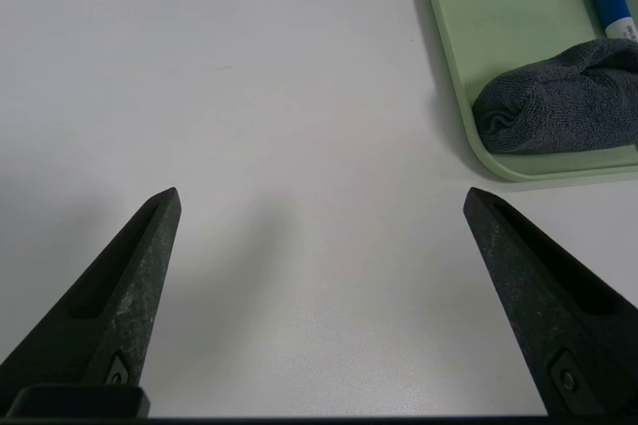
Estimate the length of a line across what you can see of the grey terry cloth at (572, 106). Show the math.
Real size ~ 5.9 cm
Edge pixels: (567, 49), (577, 150)
Size in the image = sqrt((577 - 567)**2 + (150 - 49)**2) = 101 px
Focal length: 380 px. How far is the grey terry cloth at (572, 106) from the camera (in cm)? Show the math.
Depth = focal length * real size / size in the image = 380 * 5.9 / 101 = 22.2 cm
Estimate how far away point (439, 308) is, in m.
0.22
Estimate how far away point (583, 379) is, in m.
0.07
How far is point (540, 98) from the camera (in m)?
0.20
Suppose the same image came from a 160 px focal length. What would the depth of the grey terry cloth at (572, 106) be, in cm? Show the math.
Depth = focal length * real size / size in the image = 160 * 5.9 / 101 = 9.3 cm
